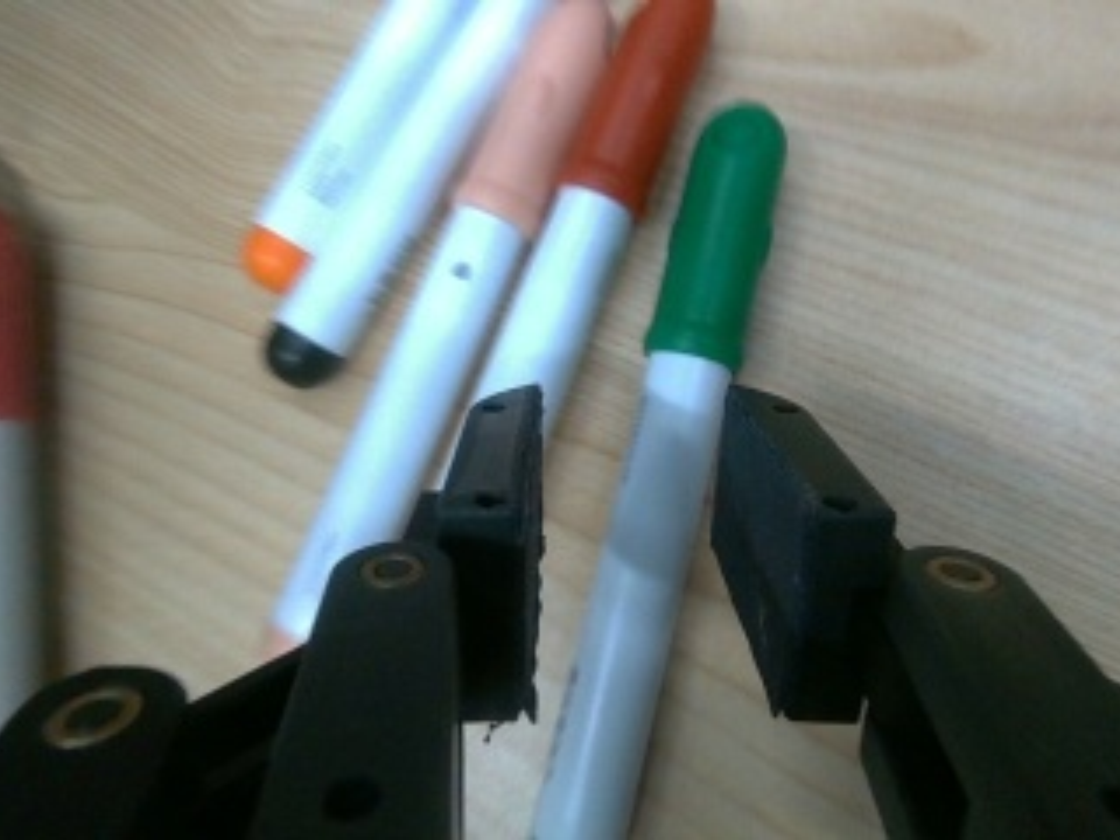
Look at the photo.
The red-capped marker at column 638, row 106 and the green-capped marker at column 708, row 246 are twenty-nine millimetres apart.
Relative to the camera, the green-capped marker at column 708, row 246 sits at a depth of one hundred twenty-seven millimetres.
The true length of the green-capped marker at column 708, row 246, not its pixel size, is forty-five millimetres.
The estimated width of the green-capped marker at column 708, row 246 is sixteen millimetres.
